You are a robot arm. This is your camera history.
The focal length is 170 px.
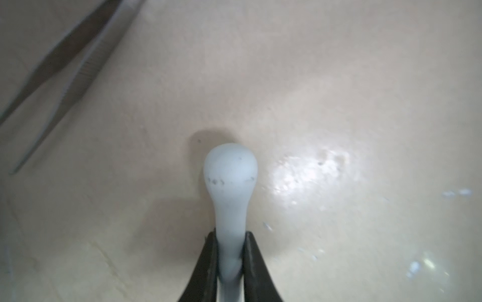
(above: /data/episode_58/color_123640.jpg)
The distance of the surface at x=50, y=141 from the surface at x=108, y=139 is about three centimetres.
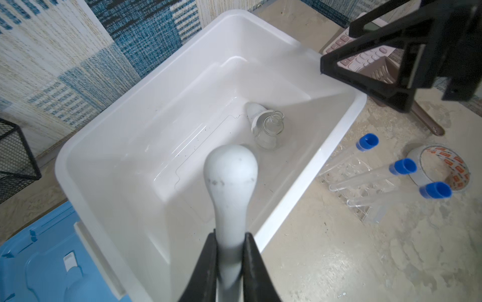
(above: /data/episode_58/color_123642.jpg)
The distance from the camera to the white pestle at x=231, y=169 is seven centimetres.
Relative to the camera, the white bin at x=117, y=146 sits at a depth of twenty-five centimetres.
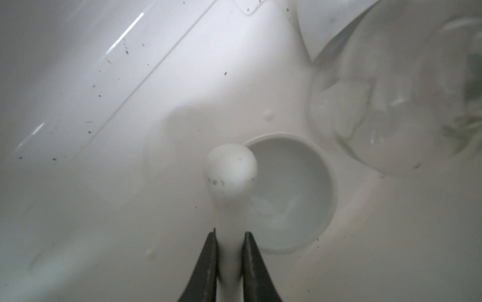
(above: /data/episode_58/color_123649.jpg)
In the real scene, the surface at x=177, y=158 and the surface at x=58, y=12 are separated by eight centimetres, point to point.
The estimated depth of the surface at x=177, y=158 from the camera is ten centimetres.
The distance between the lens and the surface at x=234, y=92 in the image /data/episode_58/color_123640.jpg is nine centimetres.
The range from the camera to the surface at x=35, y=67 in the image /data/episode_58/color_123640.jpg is nine centimetres.
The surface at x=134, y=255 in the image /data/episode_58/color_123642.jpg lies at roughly seventeen centimetres from the camera.
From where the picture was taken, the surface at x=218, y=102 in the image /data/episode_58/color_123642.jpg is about thirty-nine centimetres away.
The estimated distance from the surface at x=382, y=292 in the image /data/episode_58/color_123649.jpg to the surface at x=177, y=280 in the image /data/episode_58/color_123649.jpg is seventeen centimetres.
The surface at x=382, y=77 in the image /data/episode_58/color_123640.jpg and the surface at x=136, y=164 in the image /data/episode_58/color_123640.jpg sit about fourteen centimetres from each other.
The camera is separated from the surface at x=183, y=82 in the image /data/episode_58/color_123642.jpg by twenty-seven centimetres.
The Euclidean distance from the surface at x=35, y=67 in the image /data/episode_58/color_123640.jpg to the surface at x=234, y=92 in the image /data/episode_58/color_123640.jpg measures ten centimetres.
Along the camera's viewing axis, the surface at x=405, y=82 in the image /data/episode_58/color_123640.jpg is nine centimetres out.
